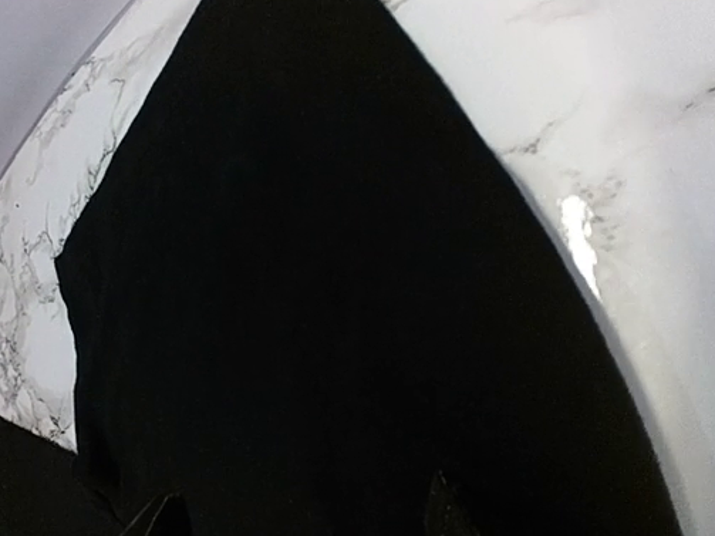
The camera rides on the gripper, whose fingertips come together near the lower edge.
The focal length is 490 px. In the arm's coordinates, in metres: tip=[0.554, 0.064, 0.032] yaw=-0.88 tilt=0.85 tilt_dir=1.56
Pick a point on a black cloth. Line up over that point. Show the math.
Black cloth: at (327, 310)
Going straight down, the gripper lands at: (365, 488)
Offset right in the picture ≈ -0.011 m
Offset up in the picture ≈ 0.043 m
Picture right, in the arm's axes = (cos(yaw), sin(yaw)) = (cos(-0.88), sin(-0.88)) = (0.637, -0.771)
Picture up, in the arm's axes = (-sin(yaw), cos(yaw)) = (0.771, 0.637)
Move = offset right × picture right + offset up × picture up = -0.011 × (0.637, -0.771) + 0.043 × (0.771, 0.637) = (0.026, 0.036) m
Target = tip + move = (0.554, 0.064) + (0.026, 0.036) = (0.580, 0.100) m
Length of the move = √(0.026² + 0.036²) = 0.044 m
Lined up before the move (within 0.02 m)? 0.044 ≥ 0.02, so no
